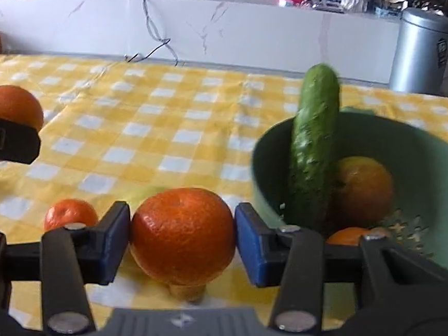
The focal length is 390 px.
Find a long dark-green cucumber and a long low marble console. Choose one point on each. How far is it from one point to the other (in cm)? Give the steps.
Long dark-green cucumber: pixel (313, 147), depth ≈ 27.5 cm
Long low marble console: pixel (189, 24), depth ≈ 175.9 cm
Gap across the image ≈ 46.1 cm
Depth gap = 175.9 - 27.5 = 148.4 cm
Total distance = sqrt(gap across the image^2 + depth gap^2) = sqrt(46.1^2 + 148.4^2) = 155.4 cm
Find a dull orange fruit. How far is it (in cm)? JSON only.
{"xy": [365, 189], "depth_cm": 27.1}
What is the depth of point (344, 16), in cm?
159.2
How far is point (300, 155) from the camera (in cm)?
28.0
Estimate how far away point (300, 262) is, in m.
0.08
